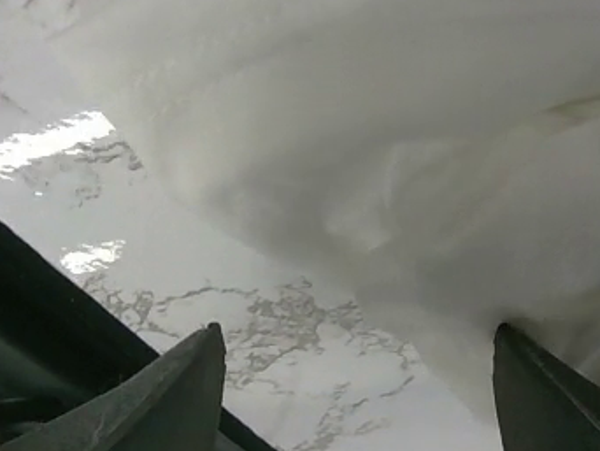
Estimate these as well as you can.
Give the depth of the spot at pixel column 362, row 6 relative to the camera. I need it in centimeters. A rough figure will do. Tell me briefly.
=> That's 11 cm.
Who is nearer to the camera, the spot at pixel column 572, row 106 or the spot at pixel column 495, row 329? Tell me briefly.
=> The spot at pixel column 572, row 106, by the look of it.
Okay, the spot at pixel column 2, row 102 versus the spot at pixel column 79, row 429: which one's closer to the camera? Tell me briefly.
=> The spot at pixel column 79, row 429, it seems.
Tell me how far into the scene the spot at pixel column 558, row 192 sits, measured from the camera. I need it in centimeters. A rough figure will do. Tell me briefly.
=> The camera is 12 cm from the spot at pixel column 558, row 192.
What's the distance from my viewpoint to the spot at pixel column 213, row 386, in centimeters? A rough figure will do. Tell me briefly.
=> 14 cm or so.
